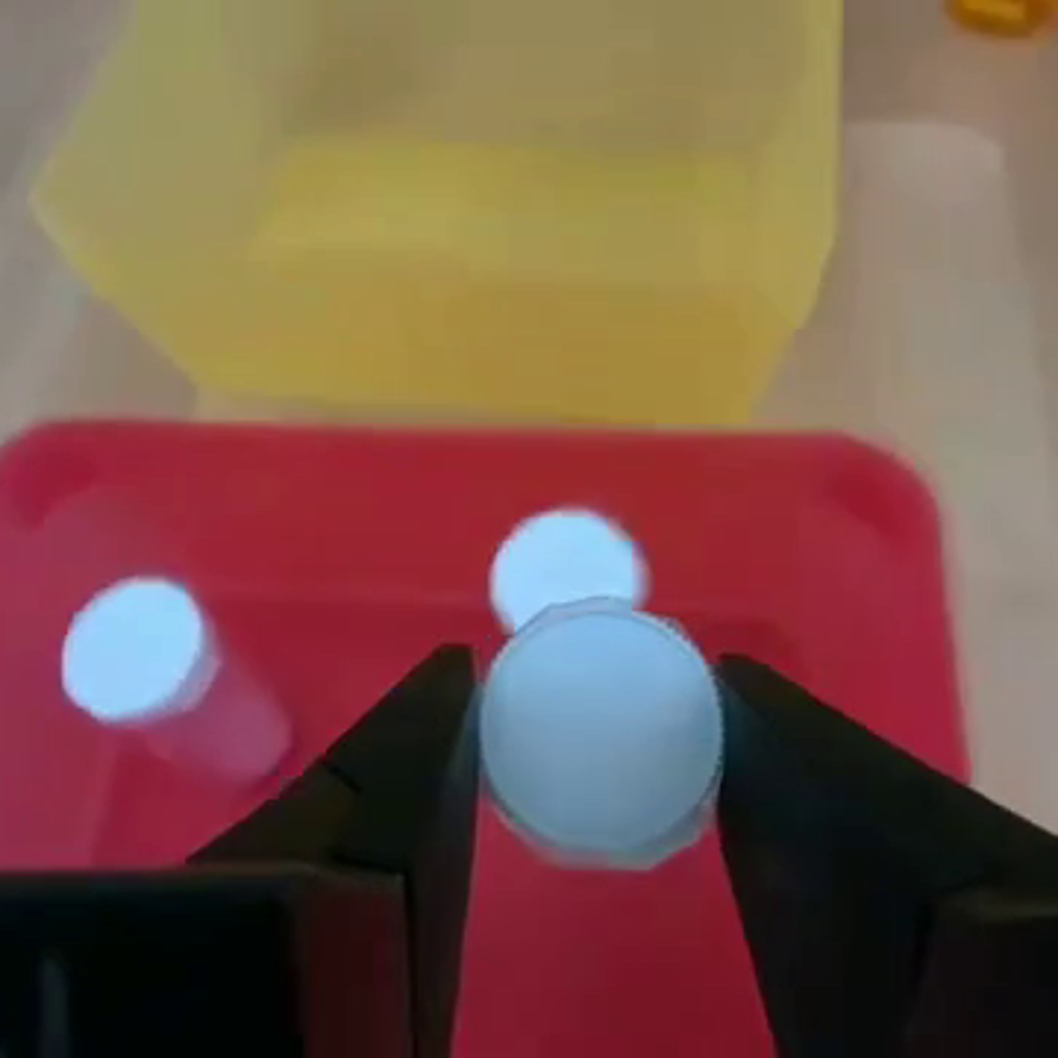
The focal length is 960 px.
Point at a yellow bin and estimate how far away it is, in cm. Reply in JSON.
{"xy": [459, 204], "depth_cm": 30.0}
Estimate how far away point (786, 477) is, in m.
0.18
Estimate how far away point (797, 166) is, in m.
0.24
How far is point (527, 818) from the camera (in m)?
0.09
